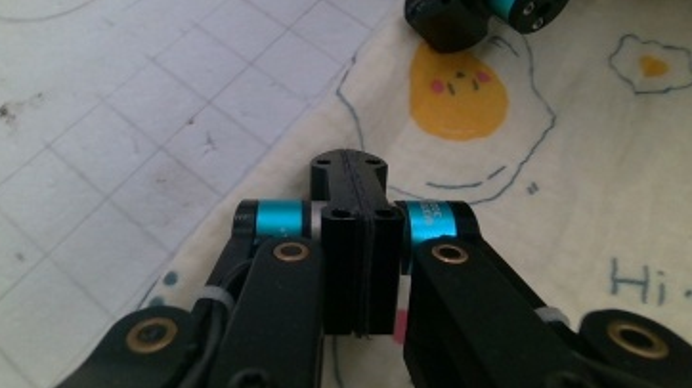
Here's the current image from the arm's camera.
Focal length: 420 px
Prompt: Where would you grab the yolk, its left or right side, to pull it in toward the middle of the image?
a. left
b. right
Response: a

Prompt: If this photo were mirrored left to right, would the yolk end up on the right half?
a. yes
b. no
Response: b

